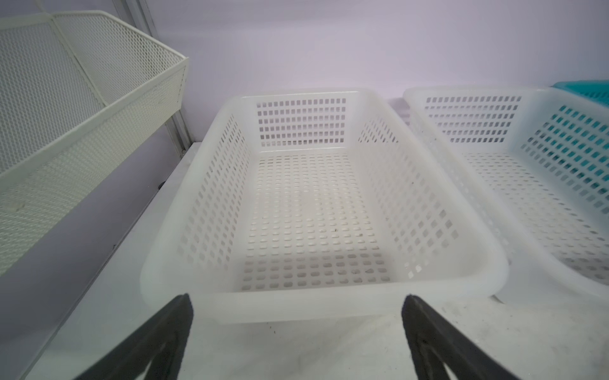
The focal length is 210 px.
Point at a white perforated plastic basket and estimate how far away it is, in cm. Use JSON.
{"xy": [320, 220], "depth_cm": 30.5}
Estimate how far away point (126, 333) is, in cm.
21.9
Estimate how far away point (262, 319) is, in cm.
13.2
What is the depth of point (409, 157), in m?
0.251
